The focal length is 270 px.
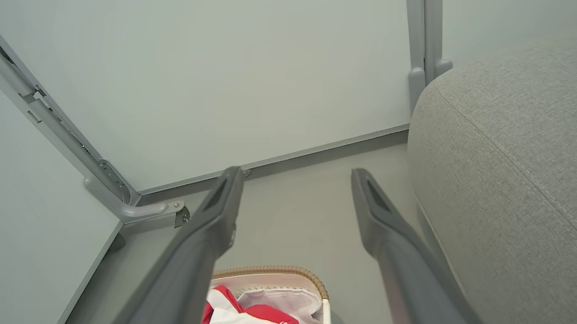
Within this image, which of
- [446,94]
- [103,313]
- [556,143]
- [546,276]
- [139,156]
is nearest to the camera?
[546,276]

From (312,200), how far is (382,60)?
16.18 inches

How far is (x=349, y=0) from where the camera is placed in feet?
1.946

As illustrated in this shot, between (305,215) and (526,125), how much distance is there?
0.533 metres

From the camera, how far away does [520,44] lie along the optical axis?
39.0 centimetres

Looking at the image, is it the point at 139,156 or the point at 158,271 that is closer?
the point at 158,271

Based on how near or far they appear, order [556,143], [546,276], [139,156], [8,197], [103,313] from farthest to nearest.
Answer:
[139,156] → [103,313] → [8,197] → [556,143] → [546,276]

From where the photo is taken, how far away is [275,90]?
28.46 inches

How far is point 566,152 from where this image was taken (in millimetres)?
235

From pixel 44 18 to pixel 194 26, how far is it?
361mm

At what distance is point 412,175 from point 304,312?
0.319 metres

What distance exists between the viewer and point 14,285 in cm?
54.4

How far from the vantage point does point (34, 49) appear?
2.152 ft

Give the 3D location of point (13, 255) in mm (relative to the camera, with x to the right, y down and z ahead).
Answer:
(-584, 199, 553)

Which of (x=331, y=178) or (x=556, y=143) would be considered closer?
(x=556, y=143)

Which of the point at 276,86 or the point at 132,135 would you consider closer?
the point at 276,86

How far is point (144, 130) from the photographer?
805mm

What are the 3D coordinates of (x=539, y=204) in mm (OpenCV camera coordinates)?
(219, 38, 233)

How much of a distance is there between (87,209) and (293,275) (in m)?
0.634

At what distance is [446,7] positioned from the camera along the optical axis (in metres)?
0.599

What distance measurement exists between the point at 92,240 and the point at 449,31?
106.7 cm

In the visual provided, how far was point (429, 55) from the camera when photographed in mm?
662

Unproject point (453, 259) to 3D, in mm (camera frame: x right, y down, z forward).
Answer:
(234, 139, 387)
